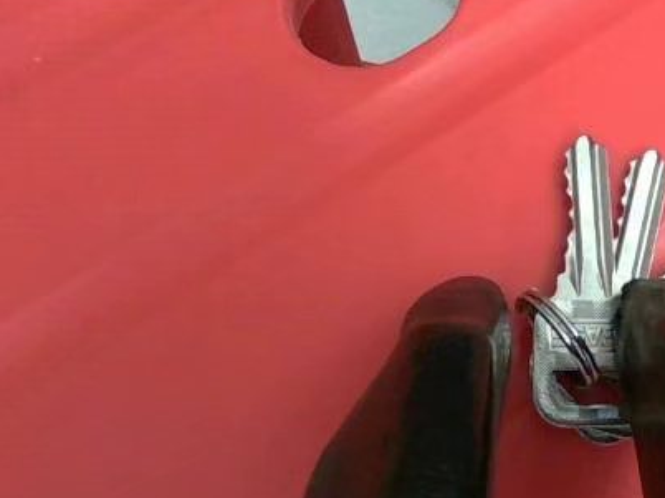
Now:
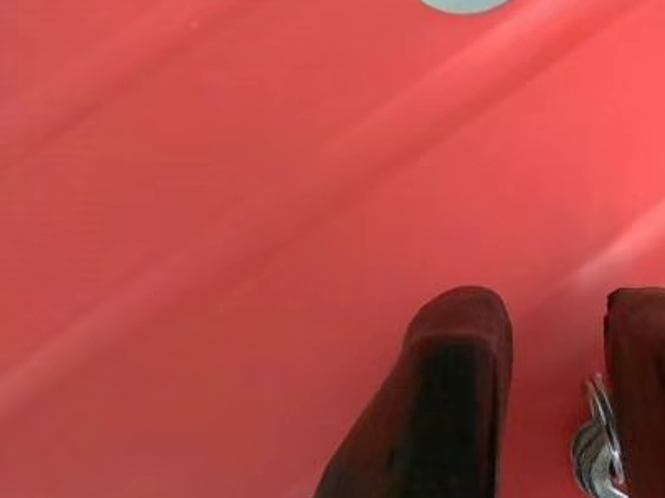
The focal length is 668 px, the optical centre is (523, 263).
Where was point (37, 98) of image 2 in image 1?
out of view
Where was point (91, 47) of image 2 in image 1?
out of view
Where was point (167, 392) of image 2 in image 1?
out of view
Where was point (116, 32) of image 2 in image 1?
out of view
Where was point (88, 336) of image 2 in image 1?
out of view
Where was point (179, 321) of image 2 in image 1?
out of view
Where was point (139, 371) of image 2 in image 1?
out of view
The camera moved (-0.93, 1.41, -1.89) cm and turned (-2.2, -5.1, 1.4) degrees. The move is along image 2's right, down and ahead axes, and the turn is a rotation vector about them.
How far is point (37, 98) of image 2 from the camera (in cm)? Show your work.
In image 1: out of view, so can't triangulate
Estimated depth ~ 12.4 cm
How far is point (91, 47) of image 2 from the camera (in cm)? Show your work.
In image 1: out of view, so can't triangulate
Estimated depth ~ 12.6 cm
